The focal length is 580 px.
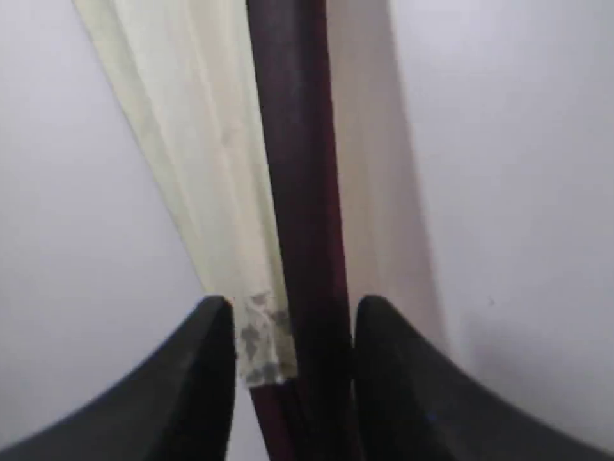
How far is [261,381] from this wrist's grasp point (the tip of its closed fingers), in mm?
19

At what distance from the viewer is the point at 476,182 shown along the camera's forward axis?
0.110 metres

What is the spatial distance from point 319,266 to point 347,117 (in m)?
0.034

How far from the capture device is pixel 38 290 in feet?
0.967

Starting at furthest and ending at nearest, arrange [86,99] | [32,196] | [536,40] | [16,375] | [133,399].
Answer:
1. [16,375]
2. [32,196]
3. [86,99]
4. [536,40]
5. [133,399]

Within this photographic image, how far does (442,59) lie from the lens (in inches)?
4.41

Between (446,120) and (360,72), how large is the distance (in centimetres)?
2.4

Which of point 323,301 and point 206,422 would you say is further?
point 323,301

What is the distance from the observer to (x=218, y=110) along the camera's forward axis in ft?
0.478

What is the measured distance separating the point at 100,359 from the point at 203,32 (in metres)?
0.163

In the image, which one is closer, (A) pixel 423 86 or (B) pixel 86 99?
(A) pixel 423 86

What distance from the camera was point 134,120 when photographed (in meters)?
0.199

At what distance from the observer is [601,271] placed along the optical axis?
0.096 metres

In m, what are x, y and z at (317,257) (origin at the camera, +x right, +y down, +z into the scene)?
(0.002, 0.006, 0.121)

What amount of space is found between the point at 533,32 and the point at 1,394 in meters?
0.373

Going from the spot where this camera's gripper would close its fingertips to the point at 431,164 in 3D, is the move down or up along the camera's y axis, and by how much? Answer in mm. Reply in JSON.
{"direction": "up", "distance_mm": 36}

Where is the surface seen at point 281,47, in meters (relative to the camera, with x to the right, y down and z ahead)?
(-0.005, -0.038, 0.118)

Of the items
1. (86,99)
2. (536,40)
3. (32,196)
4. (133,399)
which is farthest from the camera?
(32,196)

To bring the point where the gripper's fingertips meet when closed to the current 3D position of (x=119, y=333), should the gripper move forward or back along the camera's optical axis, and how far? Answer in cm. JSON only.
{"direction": "forward", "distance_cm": 11.6}

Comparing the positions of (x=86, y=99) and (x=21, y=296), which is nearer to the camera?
(x=86, y=99)

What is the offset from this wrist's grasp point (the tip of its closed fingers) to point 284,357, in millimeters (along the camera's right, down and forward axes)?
(-2, 5, 10)

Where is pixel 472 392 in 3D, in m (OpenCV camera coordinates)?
(0.022, 0.022, 0.081)

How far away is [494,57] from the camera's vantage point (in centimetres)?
10.5

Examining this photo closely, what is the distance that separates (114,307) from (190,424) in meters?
0.173

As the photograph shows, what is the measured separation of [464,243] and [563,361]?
0.087 feet

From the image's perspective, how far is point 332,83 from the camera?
13.2 cm

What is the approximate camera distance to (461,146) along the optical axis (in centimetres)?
11.1
